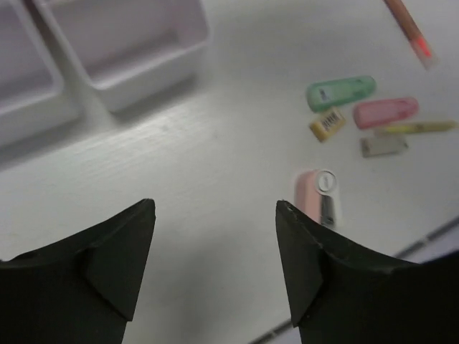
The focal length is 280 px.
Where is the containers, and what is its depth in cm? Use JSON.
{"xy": [130, 50], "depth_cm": 25.2}
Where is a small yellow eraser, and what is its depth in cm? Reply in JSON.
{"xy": [328, 124], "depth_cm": 29.2}
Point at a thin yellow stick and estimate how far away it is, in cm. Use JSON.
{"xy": [416, 128], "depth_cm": 32.7}
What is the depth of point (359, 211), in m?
0.314
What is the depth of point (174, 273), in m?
0.261
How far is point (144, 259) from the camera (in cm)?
13.1
